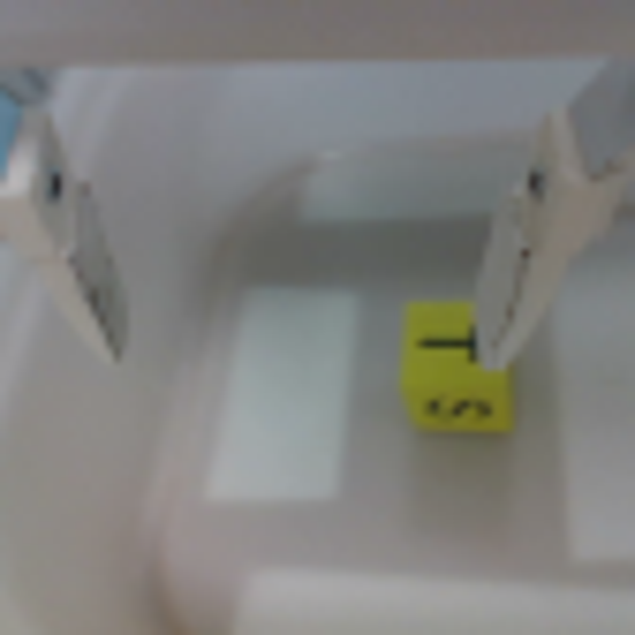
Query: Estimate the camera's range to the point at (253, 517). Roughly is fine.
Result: 289 millimeters.
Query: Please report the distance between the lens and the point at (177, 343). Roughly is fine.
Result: Approximately 329 millimeters.
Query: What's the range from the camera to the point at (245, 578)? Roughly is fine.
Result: The depth is 278 millimeters.
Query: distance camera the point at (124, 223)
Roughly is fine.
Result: Around 303 millimeters.
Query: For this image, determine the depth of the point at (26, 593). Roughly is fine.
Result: Depth: 222 millimeters.
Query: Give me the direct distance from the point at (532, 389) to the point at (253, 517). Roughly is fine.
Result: I get 112 millimeters.
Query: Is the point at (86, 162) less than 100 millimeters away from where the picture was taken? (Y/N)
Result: N
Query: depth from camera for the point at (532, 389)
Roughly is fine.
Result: Roughly 289 millimeters.
